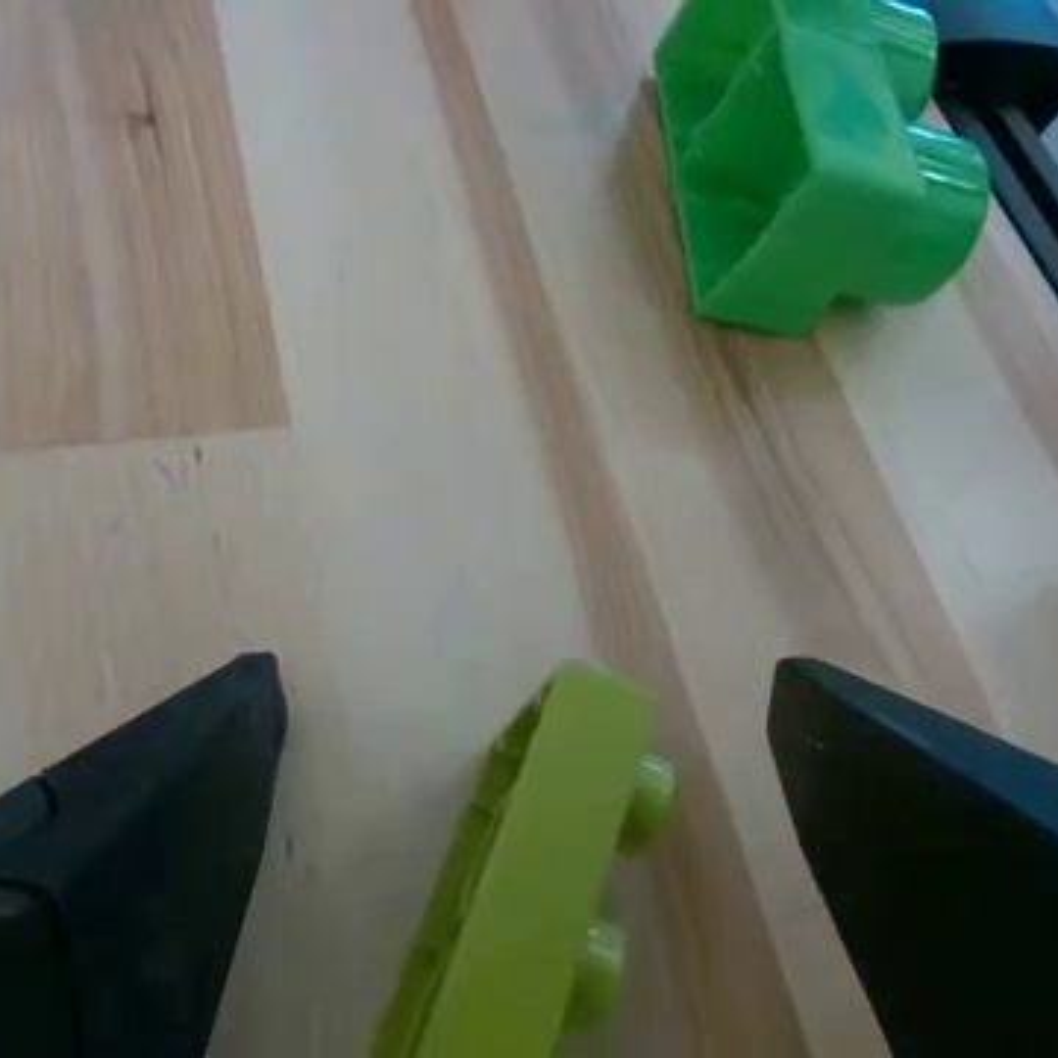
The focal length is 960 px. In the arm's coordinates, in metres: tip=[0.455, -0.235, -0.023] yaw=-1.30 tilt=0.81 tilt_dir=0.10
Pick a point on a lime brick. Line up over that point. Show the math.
Lime brick: at (536, 865)
Spot straight below the gripper: (540, 704)
Gap right in the image ≈ -0.005 m
Gap up in the image ≈ -0.019 m
Image right, in the arm's axes = (cos(yaw), sin(yaw)) = (cos(-1.30), sin(-1.30)) = (0.267, -0.964)
Image up, in the arm's axes = (-sin(yaw), cos(yaw)) = (0.964, 0.267)
Move = gap right × image right + gap up × image up = -0.005 × (0.267, -0.964) + (-0.019) × (0.964, 0.267) = (-0.020, 0.000) m
Target = tip + move = (0.455, -0.235) + (-0.020, 0.000) = (0.435, -0.235) m
Length of the move = √((-0.020)² + 0.000²) = 0.02000 m
Lined up before moving (within 0.02 m)? 0.02000 ≥ 0.02, so no
